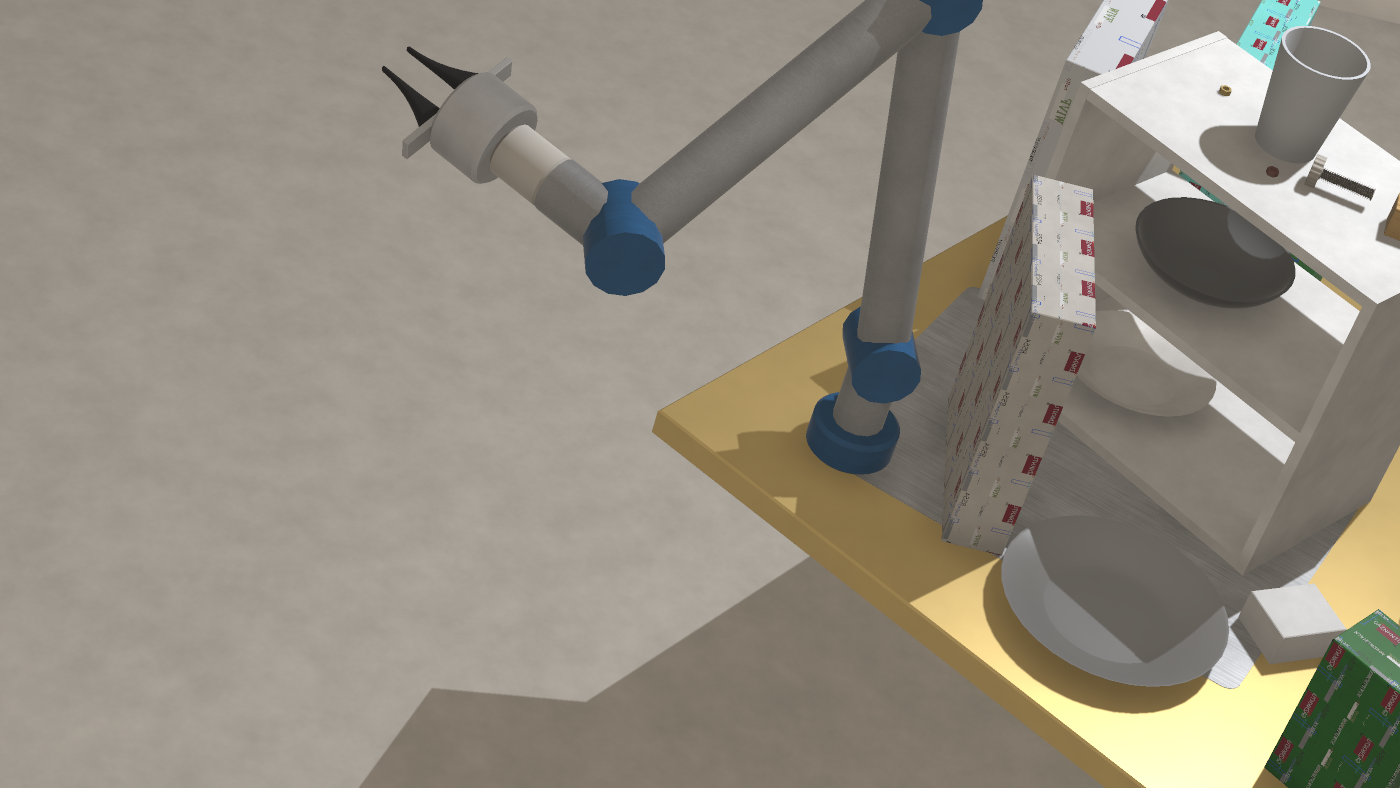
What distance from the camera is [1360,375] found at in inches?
92.02

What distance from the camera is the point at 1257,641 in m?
2.387

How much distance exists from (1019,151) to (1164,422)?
1.883 metres

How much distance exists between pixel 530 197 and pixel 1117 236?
2.210ft

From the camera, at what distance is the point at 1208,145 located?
238.4cm

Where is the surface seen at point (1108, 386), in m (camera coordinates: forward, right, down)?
(2.600, 0.390, -0.007)

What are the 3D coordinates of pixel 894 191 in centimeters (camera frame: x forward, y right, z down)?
(225.5, 16.1, -16.8)

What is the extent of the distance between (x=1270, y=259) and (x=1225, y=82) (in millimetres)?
172

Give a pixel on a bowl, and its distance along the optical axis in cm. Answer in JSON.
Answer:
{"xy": [1212, 253], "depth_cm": 253.1}

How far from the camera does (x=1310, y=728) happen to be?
2.223 m

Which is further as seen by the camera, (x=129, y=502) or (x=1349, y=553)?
(x=129, y=502)

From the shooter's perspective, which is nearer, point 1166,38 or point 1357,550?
point 1357,550

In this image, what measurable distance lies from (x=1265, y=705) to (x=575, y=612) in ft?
4.052

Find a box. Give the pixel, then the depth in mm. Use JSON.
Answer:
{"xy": [1019, 364], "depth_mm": 2266}

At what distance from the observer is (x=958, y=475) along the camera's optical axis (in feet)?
7.847

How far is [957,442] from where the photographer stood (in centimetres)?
244.0

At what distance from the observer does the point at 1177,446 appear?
2.560 m

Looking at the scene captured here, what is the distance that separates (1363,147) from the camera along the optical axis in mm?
2441
